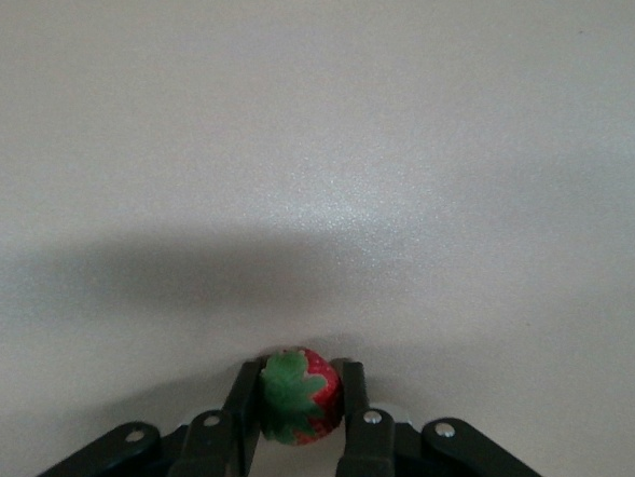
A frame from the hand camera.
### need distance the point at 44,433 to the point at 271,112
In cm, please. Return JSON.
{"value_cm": 14.7}

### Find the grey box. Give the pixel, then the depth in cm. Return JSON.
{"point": null, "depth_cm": null}

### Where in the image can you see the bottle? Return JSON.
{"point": null}

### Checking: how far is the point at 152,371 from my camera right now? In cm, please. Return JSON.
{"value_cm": 16.0}

